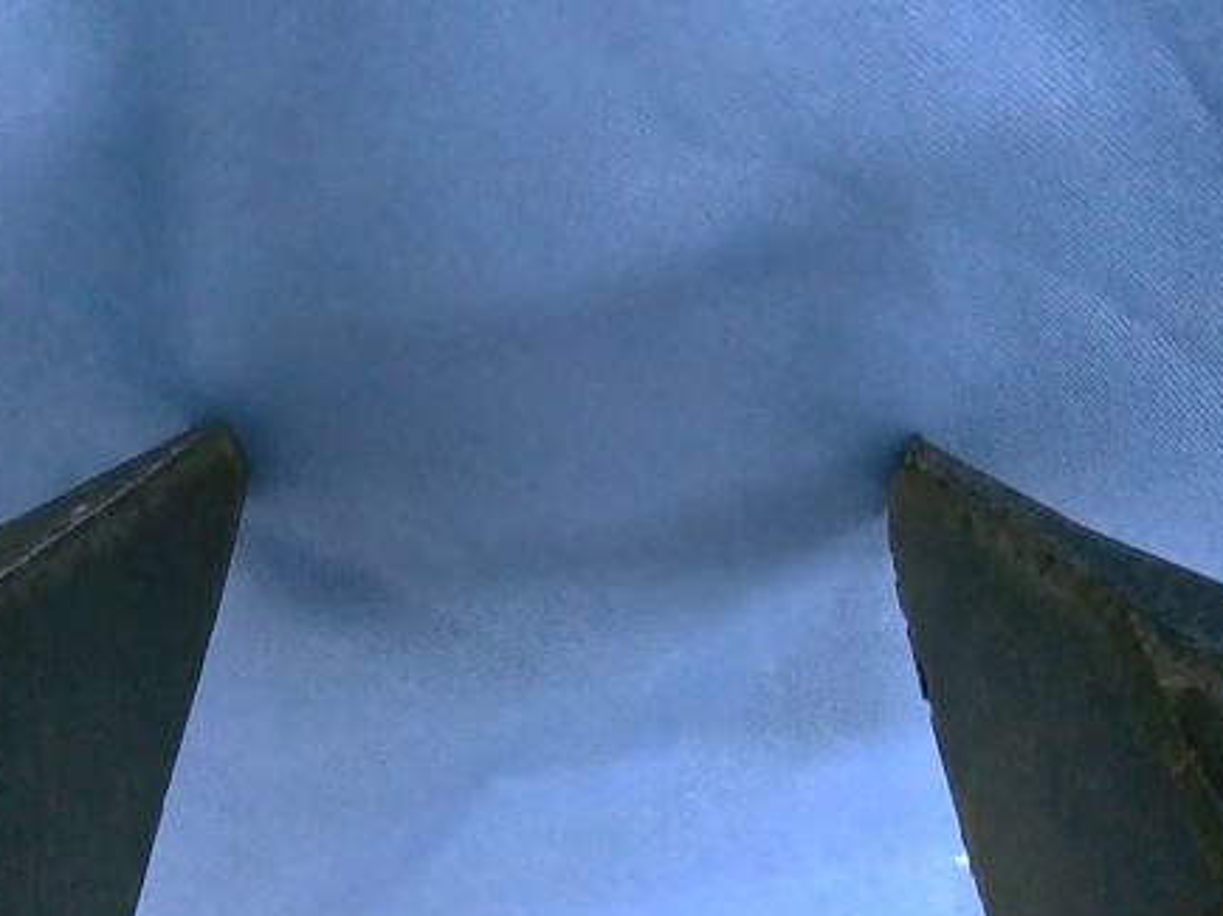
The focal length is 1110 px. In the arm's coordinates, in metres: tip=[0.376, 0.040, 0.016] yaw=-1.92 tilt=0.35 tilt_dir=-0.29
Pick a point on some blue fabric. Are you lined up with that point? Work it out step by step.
Blue fabric: pixel (987, 54)
Where the gripper would land: (554, 463)
Offset right in the picture ≈ 0.047 m
Offset up in the picture ≈ 0.057 m
Picture right, in the arm's axes = (cos(yaw), sin(yaw)) = (cos(-1.92), sin(-1.92)) = (-0.342, -0.940)
Picture up, in the arm's axes = (-sin(yaw), cos(yaw)) = (0.940, -0.342)
Move = offset right × picture right + offset up × picture up = 0.047 × (-0.342, -0.940) + 0.057 × (0.940, -0.342) = (0.038, -0.064) m
Target = tip + move = (0.376, 0.040) + (0.038, -0.064) = (0.414, -0.024) m
Distance to move = √(0.038² + (-0.064)²) = 0.074 m
Lined up (within 0.02 m)? 0.074 ≥ 0.02, so no
